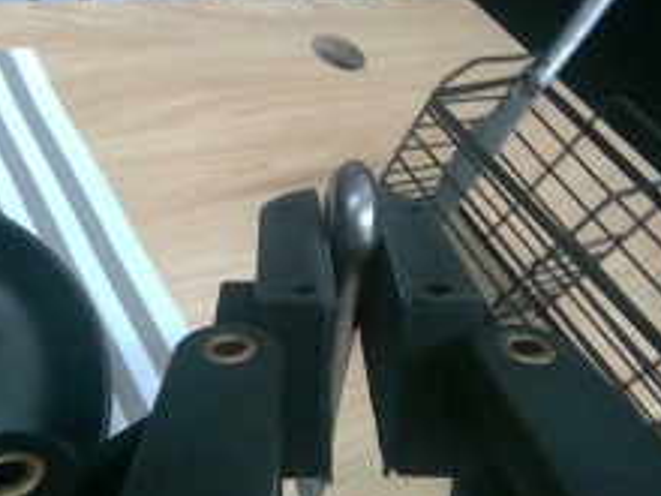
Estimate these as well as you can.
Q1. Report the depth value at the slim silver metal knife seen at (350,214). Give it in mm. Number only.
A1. 95

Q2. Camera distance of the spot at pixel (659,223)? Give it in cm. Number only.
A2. 58.4

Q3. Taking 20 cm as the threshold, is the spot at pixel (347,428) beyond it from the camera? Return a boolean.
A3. True

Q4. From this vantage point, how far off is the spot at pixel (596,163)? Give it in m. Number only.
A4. 0.595

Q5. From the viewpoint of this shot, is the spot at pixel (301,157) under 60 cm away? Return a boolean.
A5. True

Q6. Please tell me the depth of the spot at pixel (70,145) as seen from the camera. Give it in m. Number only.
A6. 0.373

